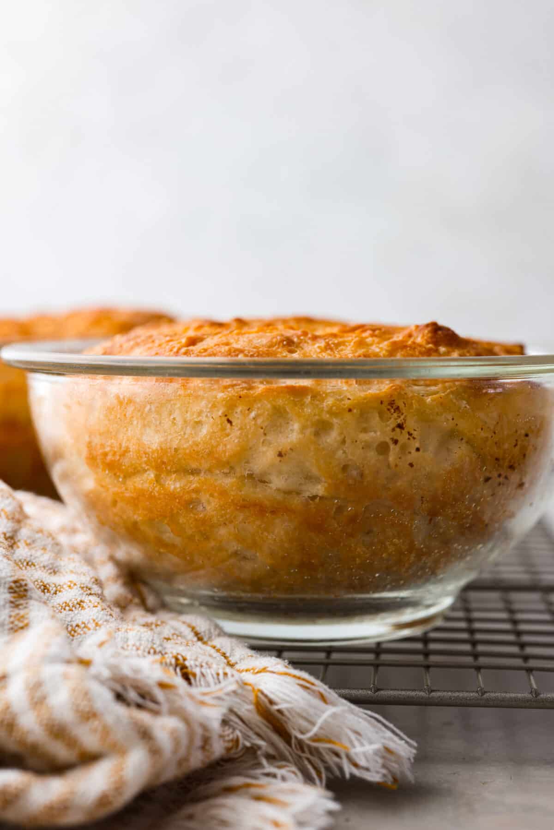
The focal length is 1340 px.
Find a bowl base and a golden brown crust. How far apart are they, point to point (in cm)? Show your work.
Bowl base: pixel (314, 620), depth ≈ 47.6 cm
Golden brown crust: pixel (297, 340), depth ≈ 46.6 cm
Gap across the image ≈ 9.9 cm
Depth gap = 47.6 - 46.6 = 1.0 cm
Total distance = √(gap across the image² + depth gap²) = √(9.9² + 1.0²) = 10.0 cm
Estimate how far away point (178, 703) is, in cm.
37.6
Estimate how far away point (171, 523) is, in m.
0.47
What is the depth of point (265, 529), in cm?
45.3
